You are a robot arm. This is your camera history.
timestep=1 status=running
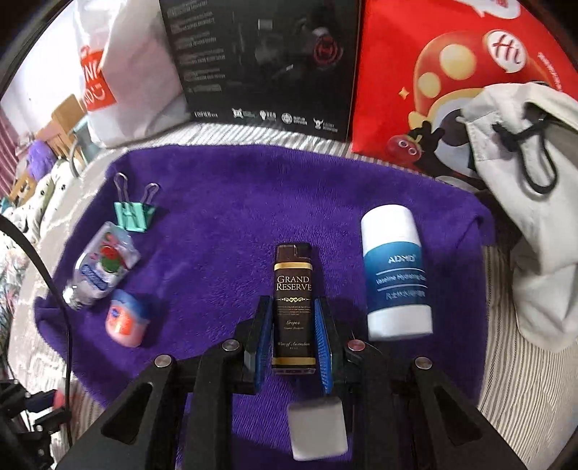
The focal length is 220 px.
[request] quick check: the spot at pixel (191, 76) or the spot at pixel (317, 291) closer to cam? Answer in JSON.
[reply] {"estimate": "spot at pixel (317, 291)"}
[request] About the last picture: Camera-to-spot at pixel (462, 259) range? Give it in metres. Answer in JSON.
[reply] {"estimate_m": 0.118}
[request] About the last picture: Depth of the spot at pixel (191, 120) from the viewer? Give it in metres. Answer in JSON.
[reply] {"estimate_m": 0.252}
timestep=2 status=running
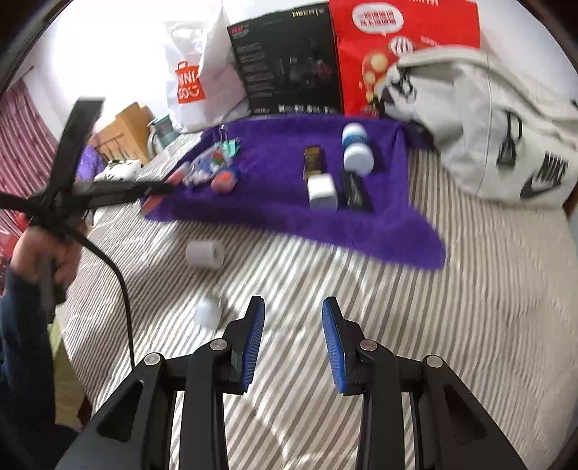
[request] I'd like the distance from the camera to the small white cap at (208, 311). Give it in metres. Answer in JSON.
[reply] {"estimate_m": 0.172}
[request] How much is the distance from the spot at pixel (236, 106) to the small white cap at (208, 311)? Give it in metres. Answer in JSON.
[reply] {"estimate_m": 0.450}
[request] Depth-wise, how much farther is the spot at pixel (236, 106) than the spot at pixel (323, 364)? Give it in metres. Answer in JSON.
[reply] {"estimate_m": 0.270}
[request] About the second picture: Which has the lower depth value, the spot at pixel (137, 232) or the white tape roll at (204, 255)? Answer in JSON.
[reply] {"estimate": "white tape roll at (204, 255)"}
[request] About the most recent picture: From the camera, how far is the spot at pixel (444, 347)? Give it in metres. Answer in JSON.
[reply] {"estimate_m": 0.134}
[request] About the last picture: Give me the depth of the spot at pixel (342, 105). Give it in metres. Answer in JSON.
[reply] {"estimate_m": 0.344}
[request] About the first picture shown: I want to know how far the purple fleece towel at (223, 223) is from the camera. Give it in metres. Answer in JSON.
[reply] {"estimate_m": 0.161}
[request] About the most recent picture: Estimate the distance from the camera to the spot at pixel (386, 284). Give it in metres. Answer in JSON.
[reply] {"estimate_m": 0.178}
